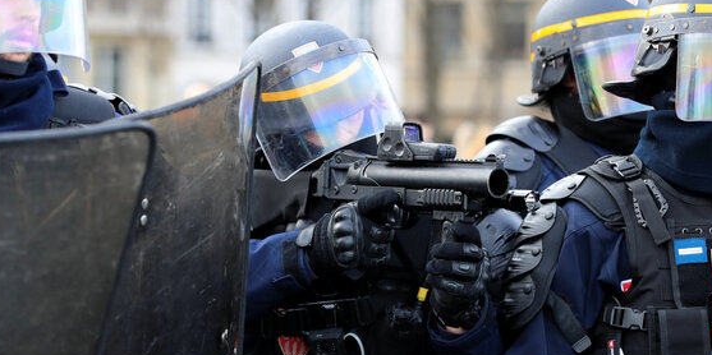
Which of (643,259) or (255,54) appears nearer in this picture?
(643,259)

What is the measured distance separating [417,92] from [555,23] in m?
55.2

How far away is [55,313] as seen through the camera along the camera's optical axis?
4.01 m

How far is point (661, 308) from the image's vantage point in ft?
18.7

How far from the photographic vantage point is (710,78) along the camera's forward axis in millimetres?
5871

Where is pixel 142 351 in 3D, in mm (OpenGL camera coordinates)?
(-411, -336, -4457)

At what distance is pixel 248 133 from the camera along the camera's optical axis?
492 cm

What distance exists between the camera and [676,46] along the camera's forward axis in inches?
238

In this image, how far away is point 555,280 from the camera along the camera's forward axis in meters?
5.92

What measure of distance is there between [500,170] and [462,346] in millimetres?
519

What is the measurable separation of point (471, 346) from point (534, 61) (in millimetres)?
3599

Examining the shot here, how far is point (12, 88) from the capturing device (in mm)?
5535

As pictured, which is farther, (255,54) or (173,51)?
(173,51)

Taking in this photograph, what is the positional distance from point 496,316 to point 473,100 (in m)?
54.3

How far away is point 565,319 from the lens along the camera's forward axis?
5.84 meters

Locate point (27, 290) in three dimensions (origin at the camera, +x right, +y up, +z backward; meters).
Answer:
(-0.56, -0.19, -3.94)

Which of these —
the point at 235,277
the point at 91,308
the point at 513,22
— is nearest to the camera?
the point at 91,308

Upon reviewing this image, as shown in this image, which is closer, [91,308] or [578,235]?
[91,308]

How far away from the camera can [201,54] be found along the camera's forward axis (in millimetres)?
66712

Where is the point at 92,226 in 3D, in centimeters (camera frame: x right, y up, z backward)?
(-46, -9, -404)

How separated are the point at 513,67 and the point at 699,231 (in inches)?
2166

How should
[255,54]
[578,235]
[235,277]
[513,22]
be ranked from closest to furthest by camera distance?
[235,277], [578,235], [255,54], [513,22]

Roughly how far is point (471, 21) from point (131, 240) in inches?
2165
